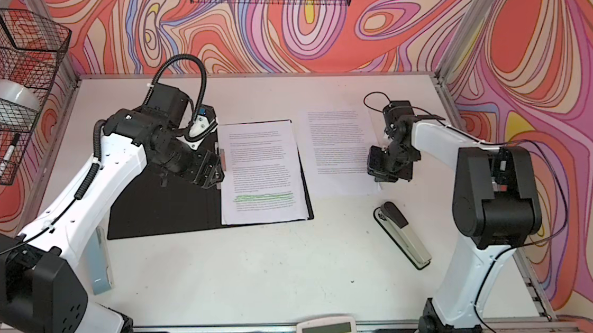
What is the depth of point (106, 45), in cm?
118.6
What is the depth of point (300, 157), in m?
1.043
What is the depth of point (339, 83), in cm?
121.5
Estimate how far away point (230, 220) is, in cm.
91.9
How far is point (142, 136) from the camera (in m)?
0.550
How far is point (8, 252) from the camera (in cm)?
41.3
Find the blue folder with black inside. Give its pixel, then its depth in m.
(263, 179), 0.996 m
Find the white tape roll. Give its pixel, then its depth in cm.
(11, 89), 75.4 cm
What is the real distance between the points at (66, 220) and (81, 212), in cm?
1.8
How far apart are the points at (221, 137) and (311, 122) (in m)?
0.262
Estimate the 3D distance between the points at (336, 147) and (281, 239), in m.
0.317
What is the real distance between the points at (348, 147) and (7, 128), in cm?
81.4
